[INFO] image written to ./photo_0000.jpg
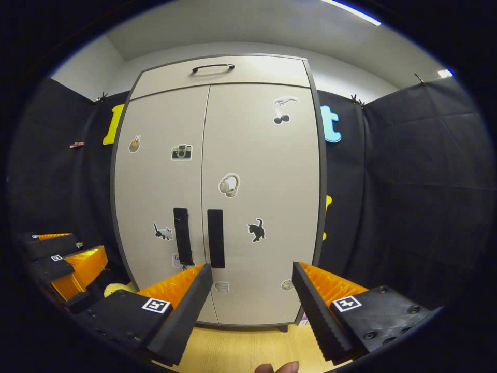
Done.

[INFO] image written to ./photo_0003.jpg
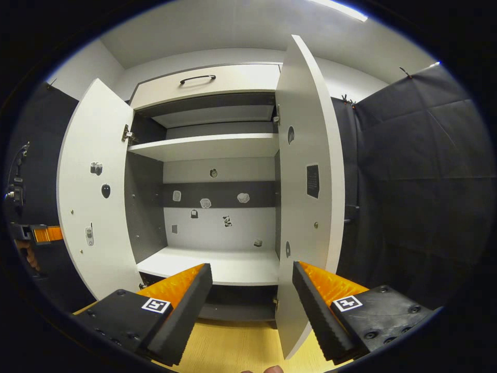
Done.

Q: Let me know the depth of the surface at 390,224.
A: 0.339 m
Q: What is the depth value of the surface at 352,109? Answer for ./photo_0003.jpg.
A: 0.520 m
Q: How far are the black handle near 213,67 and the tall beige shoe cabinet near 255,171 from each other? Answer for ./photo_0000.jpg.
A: 0.361 m
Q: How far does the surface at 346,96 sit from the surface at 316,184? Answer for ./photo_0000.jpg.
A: 0.923 m
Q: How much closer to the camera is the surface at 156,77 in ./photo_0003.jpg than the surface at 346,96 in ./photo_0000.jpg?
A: 0.583 m
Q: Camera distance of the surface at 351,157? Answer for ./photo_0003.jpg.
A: 0.517 m
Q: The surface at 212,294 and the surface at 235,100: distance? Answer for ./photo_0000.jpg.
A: 0.574 m
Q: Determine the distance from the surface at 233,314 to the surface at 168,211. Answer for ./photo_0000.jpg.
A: 0.400 m
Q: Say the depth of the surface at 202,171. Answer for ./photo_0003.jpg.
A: 0.319 m
